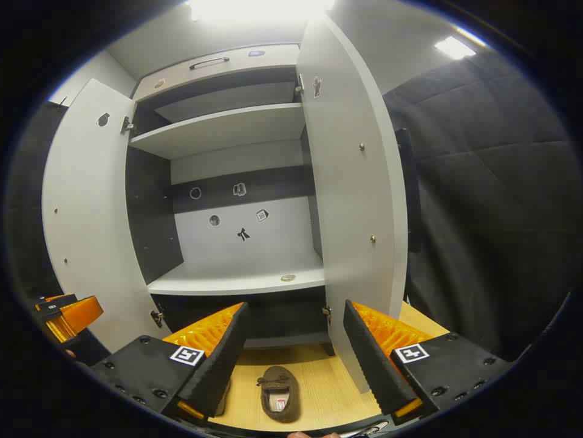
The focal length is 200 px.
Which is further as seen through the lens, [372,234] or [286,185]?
[286,185]

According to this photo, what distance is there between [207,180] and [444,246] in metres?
1.106

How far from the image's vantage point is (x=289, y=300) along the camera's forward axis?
602mm

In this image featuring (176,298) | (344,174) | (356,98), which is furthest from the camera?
(176,298)

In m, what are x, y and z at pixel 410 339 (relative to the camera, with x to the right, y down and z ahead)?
(0.068, 0.077, 0.074)

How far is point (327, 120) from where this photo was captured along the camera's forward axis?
0.239 metres

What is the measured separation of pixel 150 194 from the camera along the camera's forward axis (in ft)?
1.601

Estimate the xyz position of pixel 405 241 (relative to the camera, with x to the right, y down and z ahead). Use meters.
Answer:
(0.088, 0.019, 0.129)

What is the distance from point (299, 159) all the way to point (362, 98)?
559 mm

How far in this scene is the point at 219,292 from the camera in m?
0.380

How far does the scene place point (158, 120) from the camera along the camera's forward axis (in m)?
0.471

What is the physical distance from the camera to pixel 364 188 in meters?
0.170

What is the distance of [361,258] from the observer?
0.195 meters

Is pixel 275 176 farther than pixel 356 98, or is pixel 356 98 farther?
pixel 275 176

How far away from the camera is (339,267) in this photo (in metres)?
0.281

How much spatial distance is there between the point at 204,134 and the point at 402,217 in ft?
1.899

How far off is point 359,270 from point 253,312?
18.44 inches
